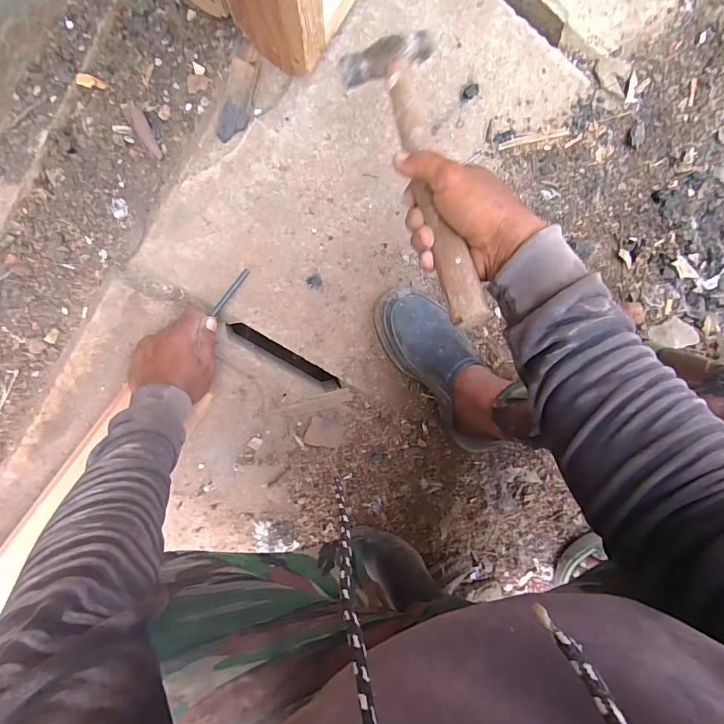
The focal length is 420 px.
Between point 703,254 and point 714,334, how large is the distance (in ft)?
0.418

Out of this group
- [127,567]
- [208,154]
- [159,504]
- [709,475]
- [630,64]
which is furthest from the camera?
[630,64]

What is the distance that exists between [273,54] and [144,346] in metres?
0.392

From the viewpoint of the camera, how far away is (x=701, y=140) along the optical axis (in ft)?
2.093

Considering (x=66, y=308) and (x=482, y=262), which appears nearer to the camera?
(x=482, y=262)

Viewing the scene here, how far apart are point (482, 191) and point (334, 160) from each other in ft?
1.037

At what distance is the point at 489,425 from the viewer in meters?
0.562

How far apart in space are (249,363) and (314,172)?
286 millimetres

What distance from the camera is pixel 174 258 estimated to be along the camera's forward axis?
58.2 centimetres

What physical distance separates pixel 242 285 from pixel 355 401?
0.245 metres

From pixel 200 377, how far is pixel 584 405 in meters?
0.425

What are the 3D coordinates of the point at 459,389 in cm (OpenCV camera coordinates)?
(13.3, 3.7, 57.6)

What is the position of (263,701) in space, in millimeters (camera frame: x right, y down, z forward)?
(-84, 290, 360)

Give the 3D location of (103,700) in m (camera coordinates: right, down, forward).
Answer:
(-0.141, 0.185, 0.230)

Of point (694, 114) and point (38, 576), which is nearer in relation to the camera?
point (38, 576)

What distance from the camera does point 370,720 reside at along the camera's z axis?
0.592ft

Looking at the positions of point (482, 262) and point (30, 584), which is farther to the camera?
point (482, 262)

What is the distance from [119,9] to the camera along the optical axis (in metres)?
0.527

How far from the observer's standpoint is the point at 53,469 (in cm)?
60.6

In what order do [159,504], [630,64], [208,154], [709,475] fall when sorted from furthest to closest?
[630,64] > [208,154] > [159,504] > [709,475]

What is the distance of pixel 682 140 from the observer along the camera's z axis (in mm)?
638

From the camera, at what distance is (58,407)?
1.947 feet

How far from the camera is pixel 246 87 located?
0.540 m
